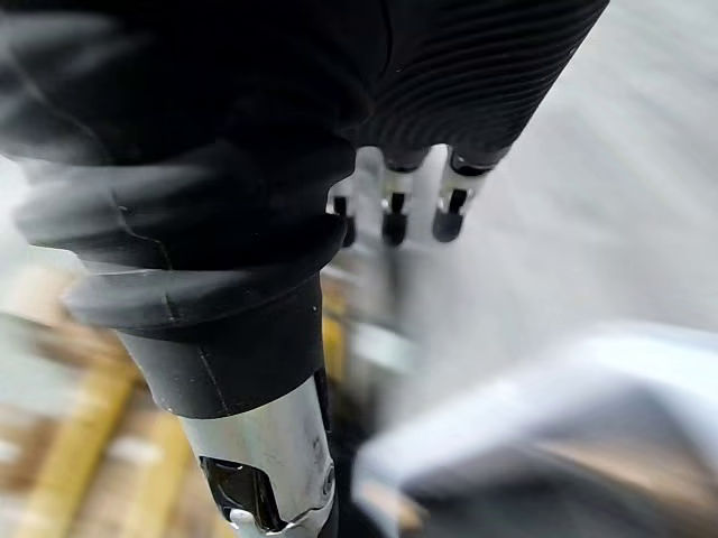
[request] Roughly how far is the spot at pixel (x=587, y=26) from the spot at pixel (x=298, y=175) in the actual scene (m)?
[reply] I get 0.076m.
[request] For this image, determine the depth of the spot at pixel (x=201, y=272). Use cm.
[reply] Around 6.2cm.
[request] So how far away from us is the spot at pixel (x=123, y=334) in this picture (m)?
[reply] Roughly 0.063m.
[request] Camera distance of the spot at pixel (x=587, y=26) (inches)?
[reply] Roughly 3.0in.
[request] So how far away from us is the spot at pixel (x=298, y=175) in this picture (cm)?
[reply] Its depth is about 6.1cm.
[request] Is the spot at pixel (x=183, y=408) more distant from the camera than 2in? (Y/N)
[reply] Y
